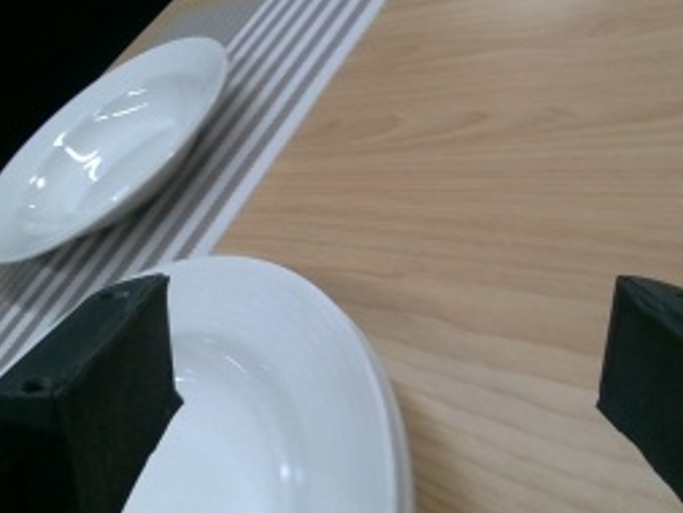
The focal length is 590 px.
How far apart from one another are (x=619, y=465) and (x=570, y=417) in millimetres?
19

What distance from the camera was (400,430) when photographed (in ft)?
0.493

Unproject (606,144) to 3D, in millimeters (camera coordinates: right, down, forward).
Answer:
(104, -44, 233)

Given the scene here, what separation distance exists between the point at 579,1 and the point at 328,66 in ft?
0.507

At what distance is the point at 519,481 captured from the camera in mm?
167

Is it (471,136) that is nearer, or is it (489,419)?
(489,419)

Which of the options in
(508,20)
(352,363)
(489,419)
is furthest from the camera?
(508,20)

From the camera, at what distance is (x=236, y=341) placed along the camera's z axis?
19.0 centimetres

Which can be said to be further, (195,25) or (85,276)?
(195,25)

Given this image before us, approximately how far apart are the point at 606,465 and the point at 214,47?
35.1cm

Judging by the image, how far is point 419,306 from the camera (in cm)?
22.5

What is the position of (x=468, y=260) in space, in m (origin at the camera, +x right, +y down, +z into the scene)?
(0.049, 0.002, 0.228)

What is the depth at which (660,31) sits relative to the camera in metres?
0.259

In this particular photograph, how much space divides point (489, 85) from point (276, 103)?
14.8 cm

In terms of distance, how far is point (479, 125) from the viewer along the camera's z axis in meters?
0.276

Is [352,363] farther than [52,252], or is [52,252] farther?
[52,252]

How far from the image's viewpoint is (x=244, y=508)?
0.181 m

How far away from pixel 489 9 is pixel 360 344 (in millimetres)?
256

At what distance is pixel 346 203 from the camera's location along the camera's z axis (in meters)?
0.285

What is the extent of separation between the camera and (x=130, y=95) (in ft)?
1.479

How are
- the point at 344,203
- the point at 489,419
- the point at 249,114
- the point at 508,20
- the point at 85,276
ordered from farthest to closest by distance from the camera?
the point at 249,114
the point at 85,276
the point at 508,20
the point at 344,203
the point at 489,419

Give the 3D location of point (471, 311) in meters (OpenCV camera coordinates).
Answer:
(0.047, 0.020, 0.212)

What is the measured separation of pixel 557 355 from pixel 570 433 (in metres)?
0.026
